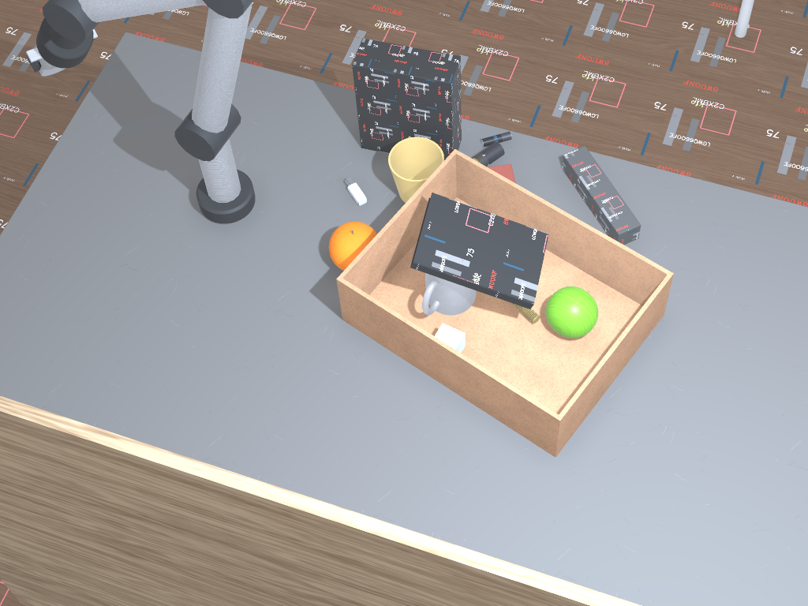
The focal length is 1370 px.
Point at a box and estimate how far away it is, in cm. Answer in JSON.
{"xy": [600, 196], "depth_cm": 219.3}
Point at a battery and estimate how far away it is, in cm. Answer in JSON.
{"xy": [496, 139], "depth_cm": 229.6}
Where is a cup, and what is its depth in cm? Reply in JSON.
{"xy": [413, 164], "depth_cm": 225.4}
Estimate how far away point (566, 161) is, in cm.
223.7
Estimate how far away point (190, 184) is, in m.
2.29
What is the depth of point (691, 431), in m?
2.01
